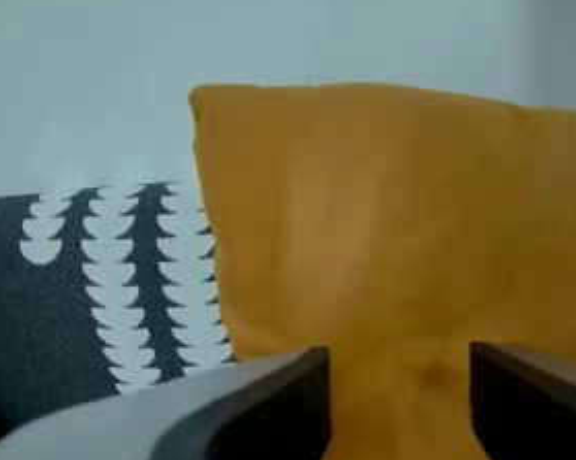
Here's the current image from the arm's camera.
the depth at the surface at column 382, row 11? about 21 cm
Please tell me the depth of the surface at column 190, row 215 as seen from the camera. about 25 cm
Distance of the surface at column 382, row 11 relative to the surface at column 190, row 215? about 23 cm
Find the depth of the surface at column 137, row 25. about 22 cm
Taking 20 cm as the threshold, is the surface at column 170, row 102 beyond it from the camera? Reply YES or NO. YES
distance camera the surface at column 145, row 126 about 26 cm
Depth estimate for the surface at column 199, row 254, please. about 24 cm
